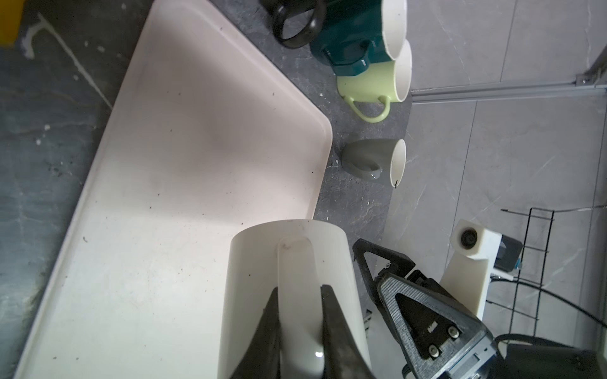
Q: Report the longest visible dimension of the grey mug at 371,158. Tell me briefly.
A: I'd say 4.7 in.
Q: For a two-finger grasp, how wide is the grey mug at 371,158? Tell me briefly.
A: Close to 3.1 in.
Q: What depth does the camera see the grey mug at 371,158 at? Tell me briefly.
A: Somewhere near 14.5 in.
